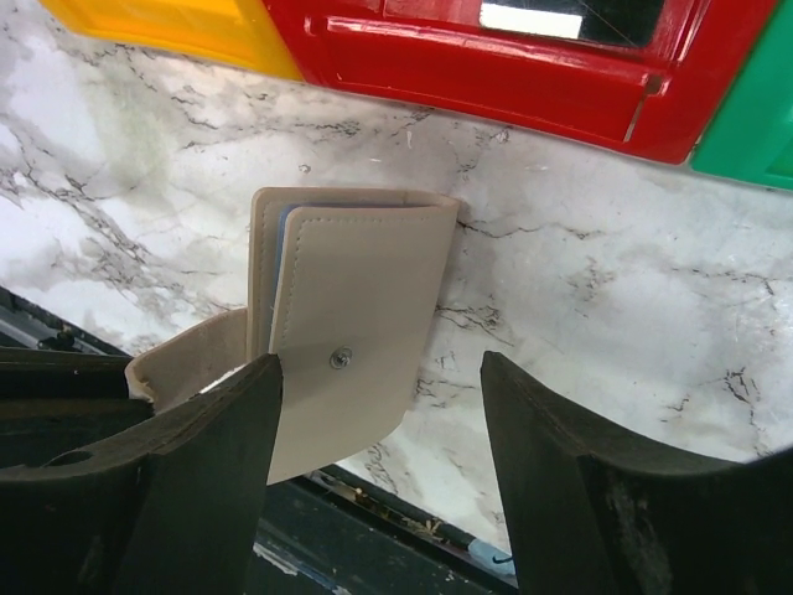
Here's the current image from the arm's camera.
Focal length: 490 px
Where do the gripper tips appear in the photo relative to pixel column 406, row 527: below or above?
above

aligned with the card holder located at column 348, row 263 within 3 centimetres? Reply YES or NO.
YES

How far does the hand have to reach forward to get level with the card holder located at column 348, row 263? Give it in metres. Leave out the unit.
0.028

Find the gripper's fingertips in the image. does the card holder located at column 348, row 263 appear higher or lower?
higher

